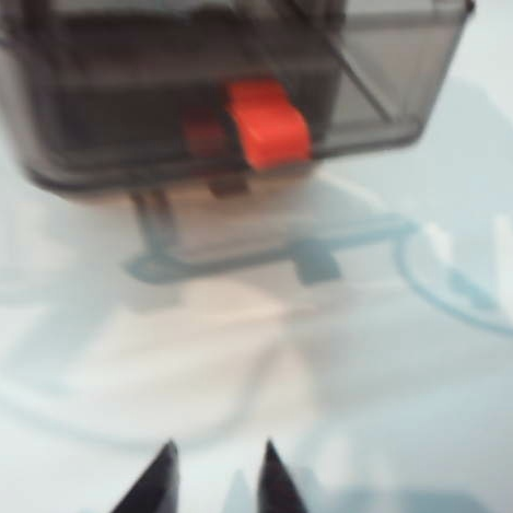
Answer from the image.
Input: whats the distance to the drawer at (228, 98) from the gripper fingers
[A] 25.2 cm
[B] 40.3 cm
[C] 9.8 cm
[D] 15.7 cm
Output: C
